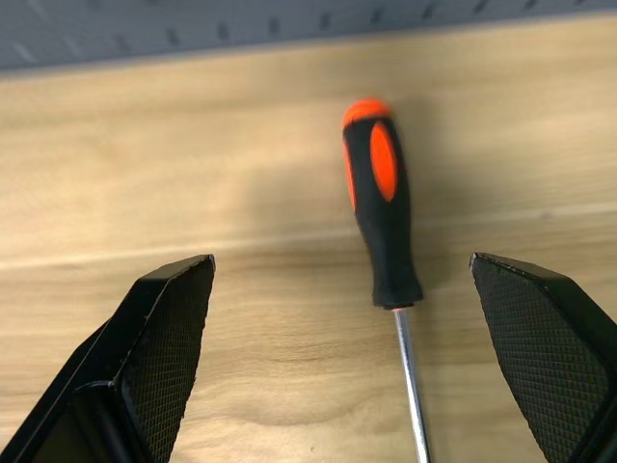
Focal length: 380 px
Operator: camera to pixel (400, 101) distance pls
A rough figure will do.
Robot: The camera is 18 centimetres from pixel (400, 101).
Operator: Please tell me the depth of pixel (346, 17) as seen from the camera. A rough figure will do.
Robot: Pixel (346, 17) sits about 18 centimetres away.
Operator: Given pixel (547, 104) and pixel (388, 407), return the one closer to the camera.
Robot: The closer one is pixel (388, 407).
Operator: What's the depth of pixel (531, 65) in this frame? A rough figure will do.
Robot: Estimated at 18 centimetres.
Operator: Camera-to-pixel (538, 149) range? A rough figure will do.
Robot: Approximately 17 centimetres.
